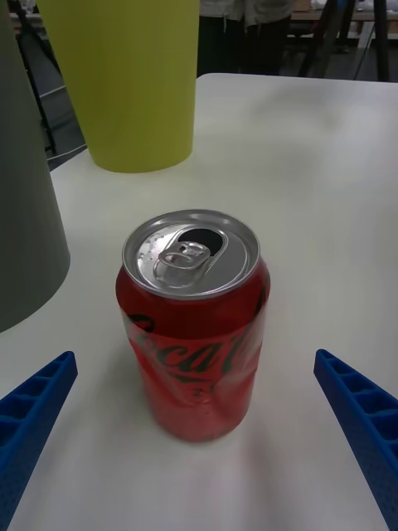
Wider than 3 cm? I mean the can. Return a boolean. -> true
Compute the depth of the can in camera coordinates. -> 11.4 cm
